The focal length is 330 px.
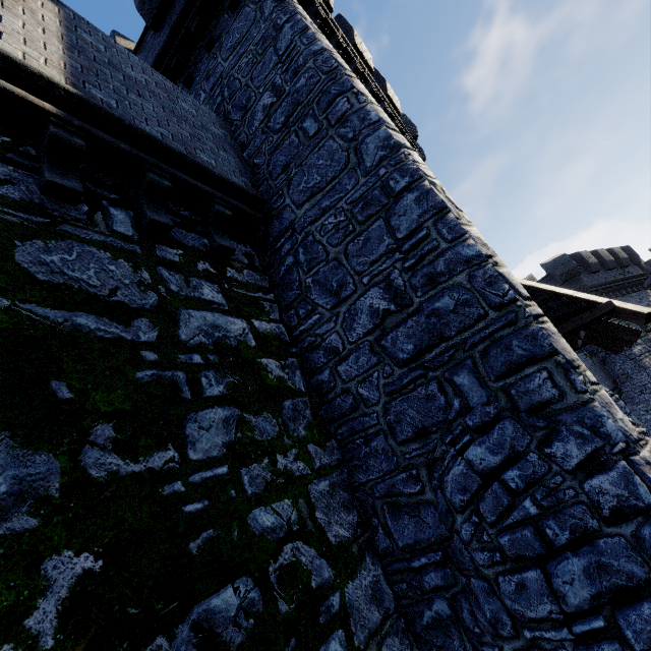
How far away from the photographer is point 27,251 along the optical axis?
2.90 m

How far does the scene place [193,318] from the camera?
12.8 ft

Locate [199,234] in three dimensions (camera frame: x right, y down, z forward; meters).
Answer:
(-1.90, -1.38, 4.93)

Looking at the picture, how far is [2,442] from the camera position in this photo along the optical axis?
210cm

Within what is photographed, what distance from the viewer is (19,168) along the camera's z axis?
3309mm

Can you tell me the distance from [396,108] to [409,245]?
12648mm

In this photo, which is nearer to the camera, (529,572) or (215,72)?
(529,572)

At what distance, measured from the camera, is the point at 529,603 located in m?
2.81

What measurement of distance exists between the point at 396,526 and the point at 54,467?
3.49m

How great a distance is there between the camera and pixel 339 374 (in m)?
4.65

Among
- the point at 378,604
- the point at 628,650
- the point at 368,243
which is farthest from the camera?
the point at 368,243

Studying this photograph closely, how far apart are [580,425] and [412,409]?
63.4 inches

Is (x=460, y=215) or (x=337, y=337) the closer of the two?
(x=460, y=215)

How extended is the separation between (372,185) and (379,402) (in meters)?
3.05

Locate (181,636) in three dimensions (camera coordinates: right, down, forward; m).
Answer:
(-0.98, 2.11, 2.21)

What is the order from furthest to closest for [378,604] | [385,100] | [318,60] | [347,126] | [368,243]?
[385,100]
[318,60]
[347,126]
[368,243]
[378,604]

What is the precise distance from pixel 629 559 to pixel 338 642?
2.53 metres

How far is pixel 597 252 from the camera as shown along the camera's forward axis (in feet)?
82.9

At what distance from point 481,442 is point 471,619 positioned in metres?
1.81

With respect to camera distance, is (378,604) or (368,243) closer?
(378,604)

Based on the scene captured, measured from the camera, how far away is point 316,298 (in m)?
5.07

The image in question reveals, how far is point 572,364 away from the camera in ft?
10.6

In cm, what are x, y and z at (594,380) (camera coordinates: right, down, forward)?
(268, 55, 325)
